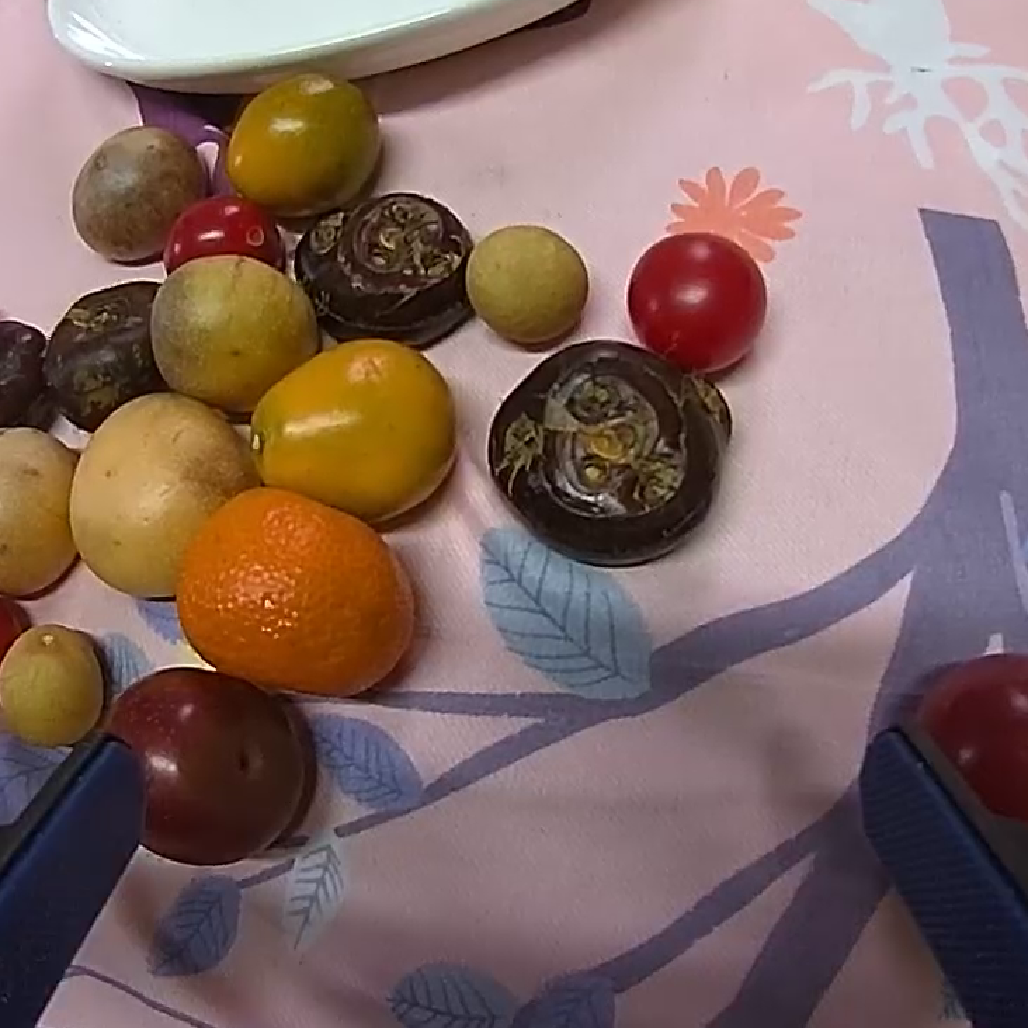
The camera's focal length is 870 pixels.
width of the orange fruit located at <294, 594> in scene:
1.8 inches
the orange fruit located at <294, 594> depth value:
5.8 inches
the orange fruit located at <294, 594> / the dark red fruit located at <223, 753> distance:
1.3 inches
